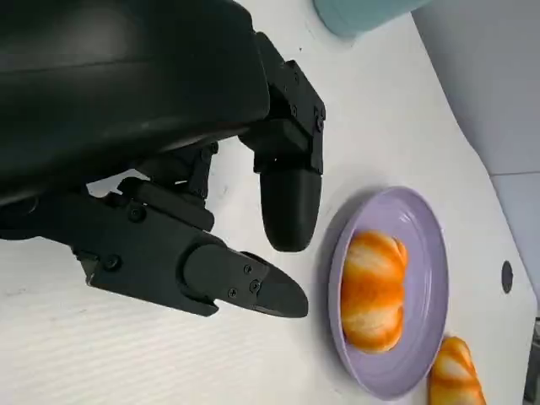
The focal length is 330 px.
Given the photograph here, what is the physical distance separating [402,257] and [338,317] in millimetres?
83

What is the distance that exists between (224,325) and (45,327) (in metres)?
0.102

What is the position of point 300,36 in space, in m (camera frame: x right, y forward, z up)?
(0.022, 0.282, 0.143)

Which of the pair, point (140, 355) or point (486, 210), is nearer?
point (140, 355)

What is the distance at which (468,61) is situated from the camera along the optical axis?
43.5 cm

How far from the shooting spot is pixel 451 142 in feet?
1.524

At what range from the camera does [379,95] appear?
35.4 cm

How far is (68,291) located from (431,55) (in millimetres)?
495

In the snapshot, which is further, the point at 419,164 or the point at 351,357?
the point at 419,164

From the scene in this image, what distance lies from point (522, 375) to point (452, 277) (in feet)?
1.145

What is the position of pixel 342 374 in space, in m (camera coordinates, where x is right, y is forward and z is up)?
(0.061, 0.294, -0.152)

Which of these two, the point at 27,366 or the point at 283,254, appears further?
the point at 283,254

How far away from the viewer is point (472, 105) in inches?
18.75

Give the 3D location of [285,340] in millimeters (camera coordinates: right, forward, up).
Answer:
(9, 255, -105)

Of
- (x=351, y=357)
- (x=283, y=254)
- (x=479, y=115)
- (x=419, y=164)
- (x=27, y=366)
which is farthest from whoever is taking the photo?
(x=479, y=115)

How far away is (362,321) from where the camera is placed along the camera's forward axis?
26.0 centimetres

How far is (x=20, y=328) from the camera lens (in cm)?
15.3

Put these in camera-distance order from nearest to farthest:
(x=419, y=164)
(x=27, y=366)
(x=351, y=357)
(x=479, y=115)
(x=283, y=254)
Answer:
(x=27, y=366), (x=283, y=254), (x=351, y=357), (x=419, y=164), (x=479, y=115)

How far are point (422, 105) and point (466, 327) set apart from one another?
31.7 centimetres

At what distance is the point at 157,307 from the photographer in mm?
194

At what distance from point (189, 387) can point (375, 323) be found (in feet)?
0.470

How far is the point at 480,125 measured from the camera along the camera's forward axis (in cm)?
49.3

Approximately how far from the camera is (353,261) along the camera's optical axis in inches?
10.66
